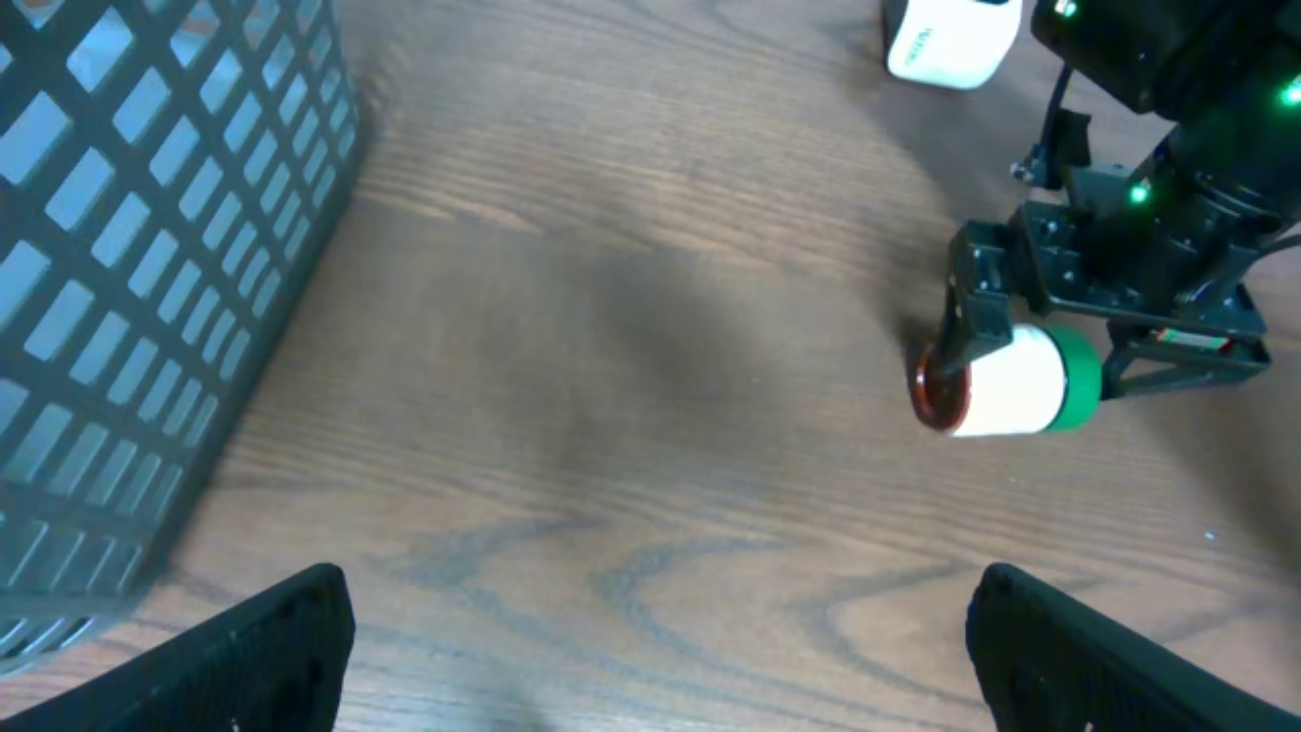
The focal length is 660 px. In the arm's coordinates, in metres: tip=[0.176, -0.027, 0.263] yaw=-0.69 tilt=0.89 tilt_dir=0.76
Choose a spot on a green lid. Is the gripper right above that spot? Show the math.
Green lid: pixel (1078, 352)
Where the gripper would land: (577, 644)
Error right in the picture ≈ 0.258 m
Error up in the picture ≈ 0.146 m
Picture right, in the arm's axes = (cos(yaw), sin(yaw)) = (cos(-0.69), sin(-0.69)) = (0.771, -0.637)
Picture up, in the arm's axes = (-sin(yaw), cos(yaw)) = (0.637, 0.771)
Move = error right * picture right + error up * picture up = 0.258 * (0.771, -0.637) + 0.146 * (0.637, 0.771) = (0.292, -0.052) m
Target = tip + move = (0.176, -0.027) + (0.292, -0.052) = (0.468, -0.079) m
Length of the move = sqrt(0.292^2 + (-0.052)^2) = 0.297 m
Lined up (within 0.02 m)? 0.297 >= 0.02, so no
